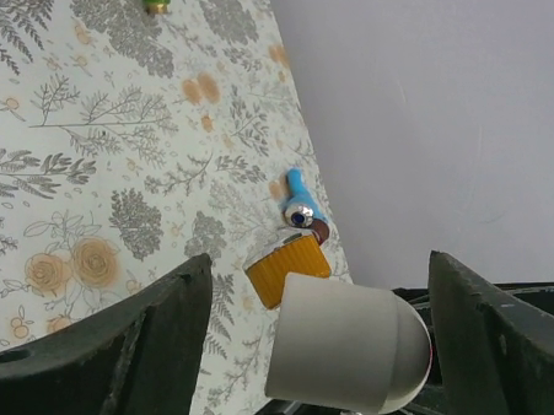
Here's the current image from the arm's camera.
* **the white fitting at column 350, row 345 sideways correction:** 0.8 cm to the right
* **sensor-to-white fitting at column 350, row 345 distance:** 12.3 cm
